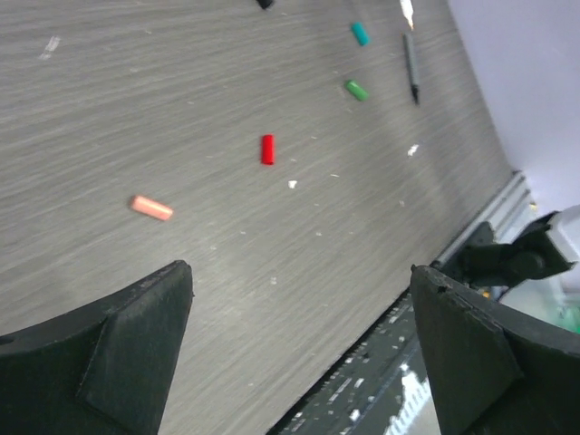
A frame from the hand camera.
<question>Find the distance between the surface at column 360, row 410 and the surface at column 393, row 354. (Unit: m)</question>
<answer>roughly 0.082 m</answer>
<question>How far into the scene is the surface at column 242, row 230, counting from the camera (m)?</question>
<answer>roughly 0.381 m</answer>
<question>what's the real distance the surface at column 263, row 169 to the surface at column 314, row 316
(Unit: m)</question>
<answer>roughly 0.165 m</answer>
